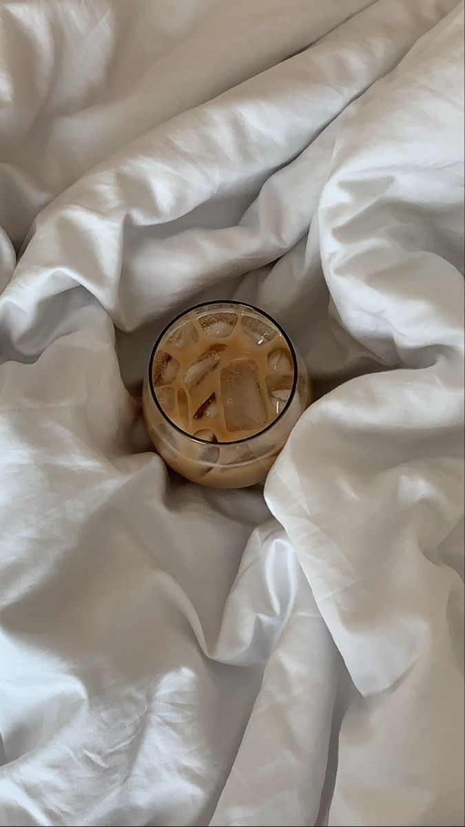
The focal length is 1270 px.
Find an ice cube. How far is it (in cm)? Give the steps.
Location: (242, 396)
Endpoints: (237, 359), (247, 430)
Span in pixels = √((247 − 237)² + (430 − 359)²) = 72 px
Real span ≈ 3.8 cm
Distance from the camera = focal length × real span ÷ span in pixels = 1270 × 3.8 ÷ 72 = 67.0 cm
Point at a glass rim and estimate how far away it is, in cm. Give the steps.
Location: (209, 305)
Endpoints: (198, 442), (245, 302)
Span in pixels = √((245 − 198)² + (442 − 302)²) = 148 px
Real span ≈ 7.4 cm
Distance from the camera = focal length × real span ÷ span in pixels = 1270 × 7.4 ÷ 148 = 63.5 cm
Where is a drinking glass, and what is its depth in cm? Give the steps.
Location: (233, 384)
Endpoints: (212, 485), (235, 302)
Span in pixels = √((235 − 212)² + (485 − 302)²) = 184 px
Real span ≈ 9.7 cm
Distance from the camera = focal length × real span ÷ span in pixels = 1270 × 9.7 ÷ 184 = 67.0 cm
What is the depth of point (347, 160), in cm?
60.7
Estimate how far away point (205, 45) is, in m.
0.692
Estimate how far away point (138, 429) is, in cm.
69.2
